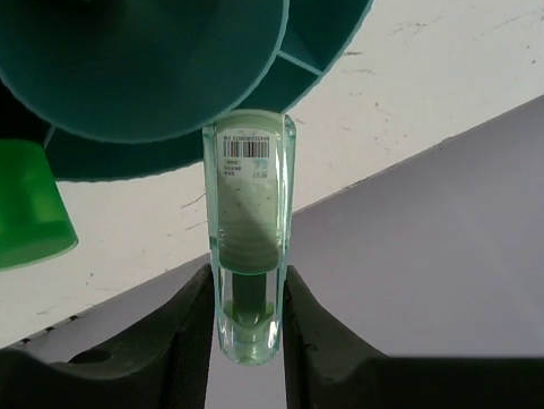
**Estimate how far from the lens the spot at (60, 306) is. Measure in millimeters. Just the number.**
411

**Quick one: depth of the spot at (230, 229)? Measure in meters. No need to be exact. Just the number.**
0.13

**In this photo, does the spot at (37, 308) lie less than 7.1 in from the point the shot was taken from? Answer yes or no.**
no

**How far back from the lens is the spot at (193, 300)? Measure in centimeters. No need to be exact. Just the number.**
11

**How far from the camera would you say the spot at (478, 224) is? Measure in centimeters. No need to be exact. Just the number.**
45

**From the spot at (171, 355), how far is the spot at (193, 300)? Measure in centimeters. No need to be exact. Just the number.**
3

